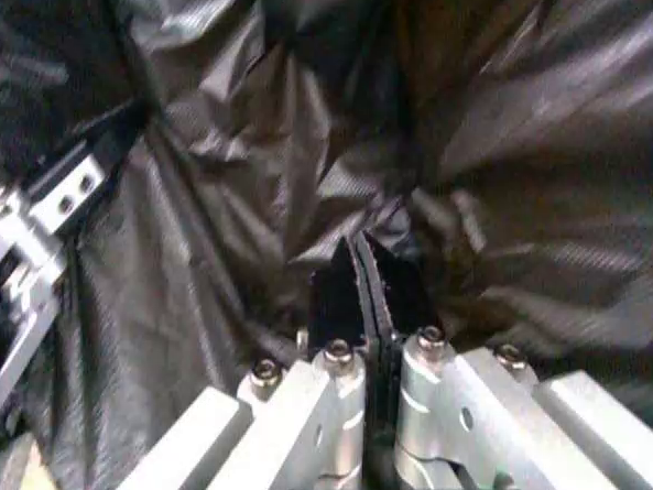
Could you estimate how far point <368, 258> is from the camera?
1: 25cm 2: 12cm 3: 106cm 4: 52cm
2
Could you estimate how far point <42, 242> is from the camera?
1: 41cm 2: 24cm 3: 14cm 4: 8cm
3
Could you estimate how far point <28, 318> is from the camera?
1: 14cm 2: 26cm
1
Could you estimate how far point <435, 387> is from the camera?
1: 9cm 2: 5cm 3: 26cm 4: 15cm
1
Could you estimate how far point <42, 245> is from the camera?
1: 29cm 2: 14cm 3: 122cm 4: 59cm
2
Could you estimate how far point <45, 241> is from the camera?
1: 14cm 2: 9cm
1
